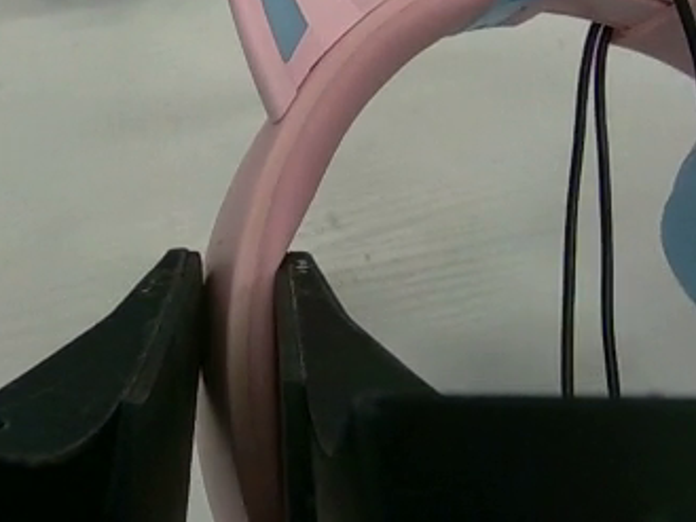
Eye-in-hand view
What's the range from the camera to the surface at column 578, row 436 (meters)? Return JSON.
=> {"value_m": 0.035}
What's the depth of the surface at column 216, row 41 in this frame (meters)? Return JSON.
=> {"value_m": 0.340}
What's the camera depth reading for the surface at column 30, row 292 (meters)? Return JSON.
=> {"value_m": 0.296}
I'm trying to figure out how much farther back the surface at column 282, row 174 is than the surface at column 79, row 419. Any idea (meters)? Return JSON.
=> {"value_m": 0.061}
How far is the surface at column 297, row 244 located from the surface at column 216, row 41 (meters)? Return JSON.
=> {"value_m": 0.093}
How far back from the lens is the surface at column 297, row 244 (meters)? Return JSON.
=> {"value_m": 0.328}
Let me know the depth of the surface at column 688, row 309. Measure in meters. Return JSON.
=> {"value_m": 0.370}
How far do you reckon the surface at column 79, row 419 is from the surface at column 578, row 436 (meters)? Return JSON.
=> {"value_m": 0.052}
